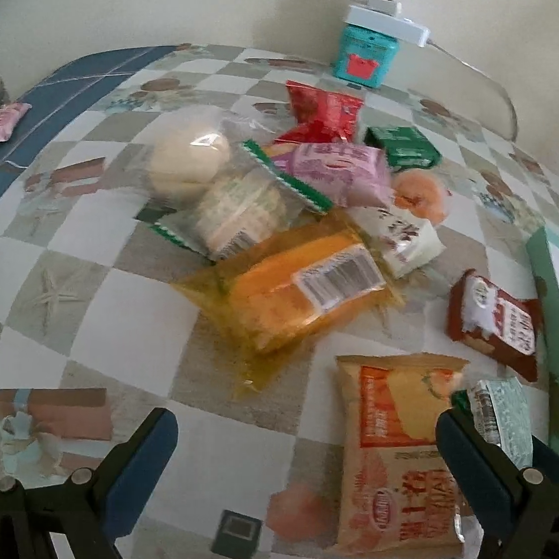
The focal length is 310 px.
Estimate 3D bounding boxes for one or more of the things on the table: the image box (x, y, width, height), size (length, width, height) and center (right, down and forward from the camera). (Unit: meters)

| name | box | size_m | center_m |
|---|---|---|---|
| orange bread package | [173, 210, 222, 180] | [0.093, 0.056, 0.040] | [0.007, 0.009, 0.152] |

